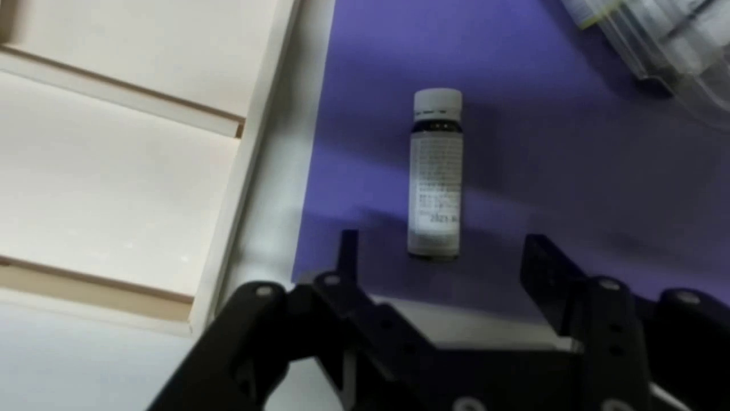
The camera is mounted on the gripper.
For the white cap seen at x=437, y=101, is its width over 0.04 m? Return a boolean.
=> False
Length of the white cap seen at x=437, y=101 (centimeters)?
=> Approximately 2.3 cm
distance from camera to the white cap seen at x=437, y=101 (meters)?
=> Approximately 0.198 m
